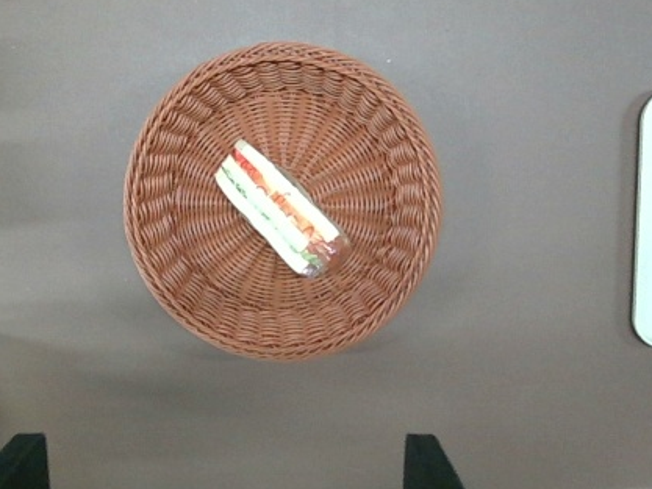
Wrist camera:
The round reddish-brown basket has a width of 12 inches.
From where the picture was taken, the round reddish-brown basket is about 23 inches away.
